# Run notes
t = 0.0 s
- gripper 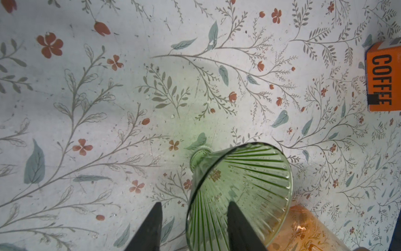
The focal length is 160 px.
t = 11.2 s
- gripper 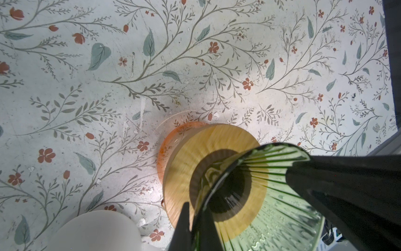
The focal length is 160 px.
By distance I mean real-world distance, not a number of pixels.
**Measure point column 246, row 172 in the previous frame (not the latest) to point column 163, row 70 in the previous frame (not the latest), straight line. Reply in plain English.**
Roughly 12.8 cm in a straight line.

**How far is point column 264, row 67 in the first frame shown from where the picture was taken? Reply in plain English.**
Close to 20.4 cm.

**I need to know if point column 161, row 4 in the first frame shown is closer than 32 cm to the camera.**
yes

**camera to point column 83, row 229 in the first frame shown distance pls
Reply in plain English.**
About 15.0 cm from the camera.

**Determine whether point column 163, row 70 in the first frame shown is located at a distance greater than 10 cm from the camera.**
yes

